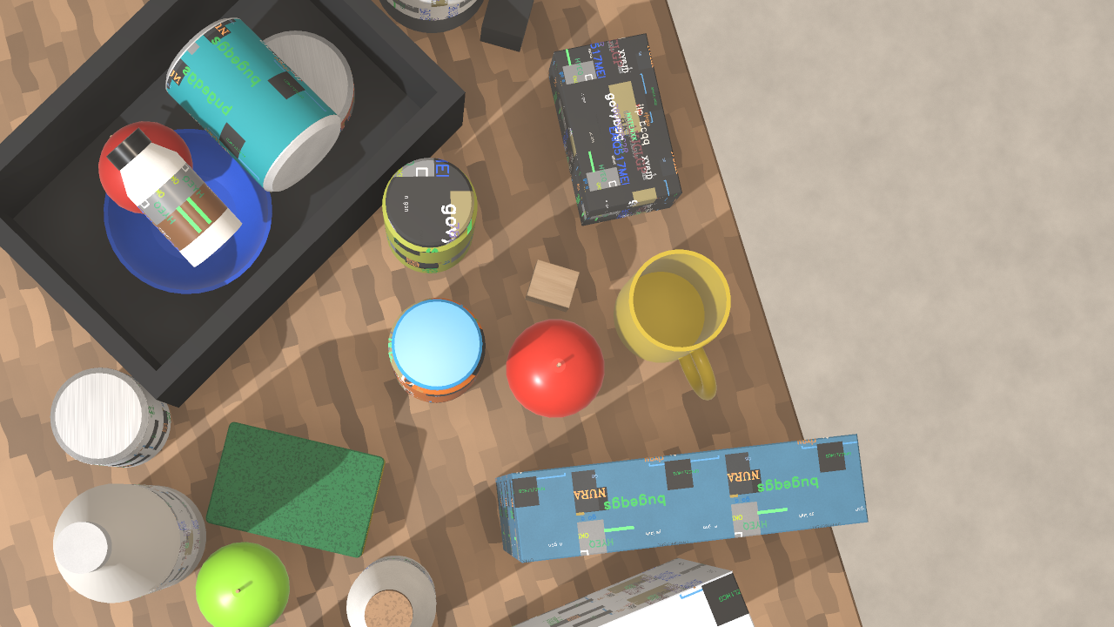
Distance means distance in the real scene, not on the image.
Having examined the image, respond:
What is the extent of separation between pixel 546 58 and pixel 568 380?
0.849ft

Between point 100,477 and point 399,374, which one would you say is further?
point 100,477

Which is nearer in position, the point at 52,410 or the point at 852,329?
the point at 52,410

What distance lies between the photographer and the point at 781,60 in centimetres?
243.1

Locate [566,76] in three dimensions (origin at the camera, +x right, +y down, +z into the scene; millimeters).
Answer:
(7, -172, 1401)

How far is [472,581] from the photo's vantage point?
1435 mm

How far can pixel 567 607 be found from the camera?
4.608ft

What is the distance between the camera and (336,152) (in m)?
1.456

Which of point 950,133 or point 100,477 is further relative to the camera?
point 950,133

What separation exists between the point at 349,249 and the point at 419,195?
15.9 centimetres

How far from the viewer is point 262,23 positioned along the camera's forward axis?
1461 mm

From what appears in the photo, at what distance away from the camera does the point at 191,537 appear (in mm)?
1339

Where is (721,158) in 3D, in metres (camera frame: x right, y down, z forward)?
(0.205, -0.194, 2.414)

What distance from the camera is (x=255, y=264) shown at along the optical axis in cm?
144.4

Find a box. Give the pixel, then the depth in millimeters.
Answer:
[681, 498], 1160 millimeters

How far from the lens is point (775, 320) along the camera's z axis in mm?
2399

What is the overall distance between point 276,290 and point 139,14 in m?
0.213

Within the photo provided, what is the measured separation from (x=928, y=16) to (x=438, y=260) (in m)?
1.255
